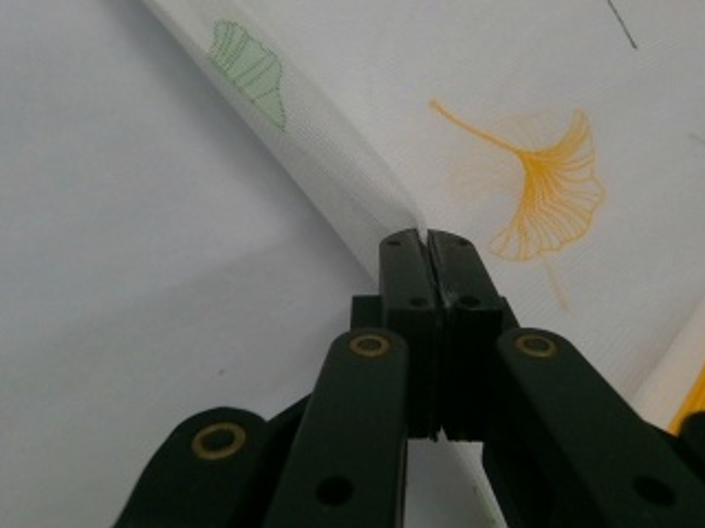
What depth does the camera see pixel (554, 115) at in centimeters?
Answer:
~18.3 centimetres.
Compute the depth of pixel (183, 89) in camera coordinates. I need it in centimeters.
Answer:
~13.9 centimetres.
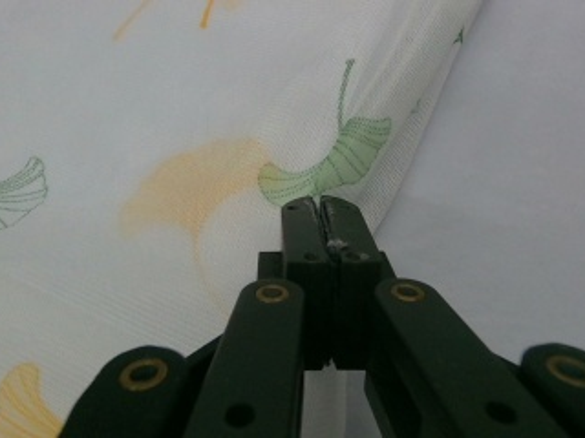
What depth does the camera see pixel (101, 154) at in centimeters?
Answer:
~17.7 centimetres.
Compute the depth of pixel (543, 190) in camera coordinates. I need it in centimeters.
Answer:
~13.9 centimetres.
